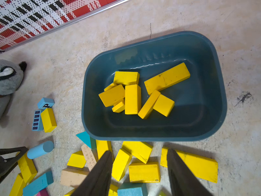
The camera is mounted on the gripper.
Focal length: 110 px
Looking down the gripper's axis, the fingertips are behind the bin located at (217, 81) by 9.0 cm.
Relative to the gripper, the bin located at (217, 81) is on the right.
